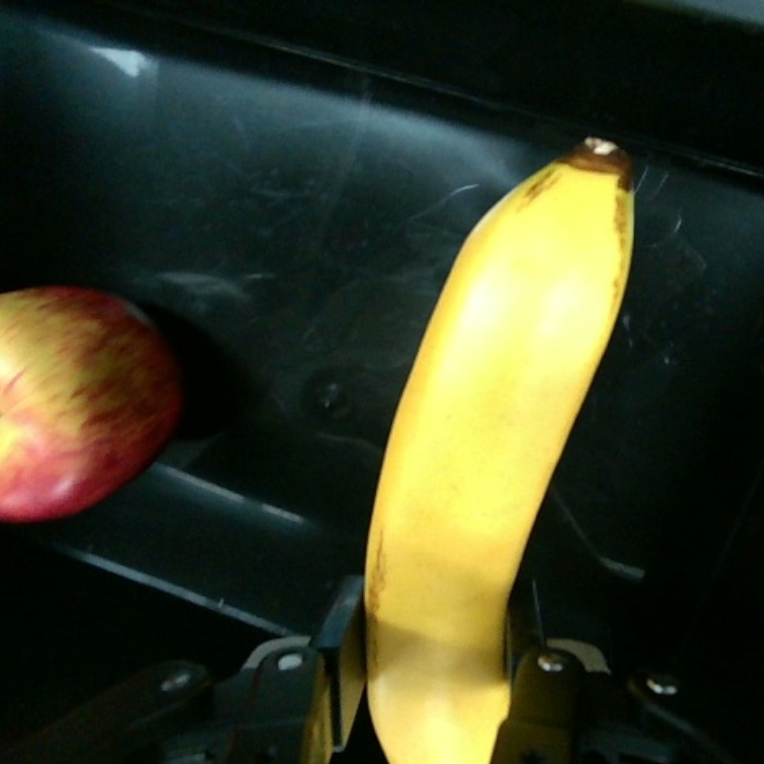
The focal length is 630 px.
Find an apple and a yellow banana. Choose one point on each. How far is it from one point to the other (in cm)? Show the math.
Apple: at (48, 399), depth ~ 17.7 cm
Yellow banana: at (504, 458), depth ~ 13.0 cm
Difference in the image plane ~ 12.7 cm
Depth difference = 17.7 - 13.0 = 4.7 cm
Straight-line distance = sqrt(difference in the image plane**2 + depth difference**2) = sqrt(12.7**2 + 4.7**2) = 13.5 cm
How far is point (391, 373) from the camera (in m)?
0.22
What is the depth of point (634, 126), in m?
0.18
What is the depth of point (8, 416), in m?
0.18
